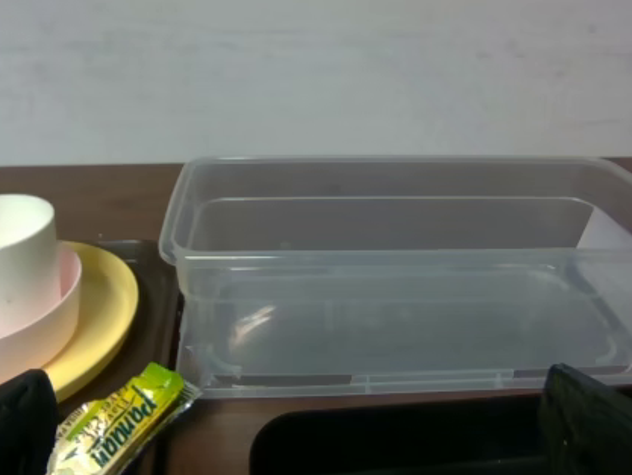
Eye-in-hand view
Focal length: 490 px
### I wonder if the spot at pixel (358,96) is further away from the camera than the spot at pixel (70,430). Reply YES or NO.
YES.

### Roughly how much farther back than the spot at pixel (537,433) is the spot at pixel (67,17)?
Approx. 24 centimetres.

### Work out how far the spot at pixel (228,207) is from the camera's viewpoint.
Approx. 35 centimetres.

### Is the gap between the camera and the spot at pixel (134,75) smaller than 120 centimetres? Reply YES or NO.
YES.

### Depth of the spot at pixel (220,8) from the viewer?
Approx. 52 centimetres.

### Let me check the distance from the spot at pixel (537,433) to the spot at pixel (67,17).
Approx. 56 centimetres.

### Estimate how far the spot at pixel (228,207) lies from the spot at pixel (134,75) in the physical scene.
Approx. 29 centimetres.

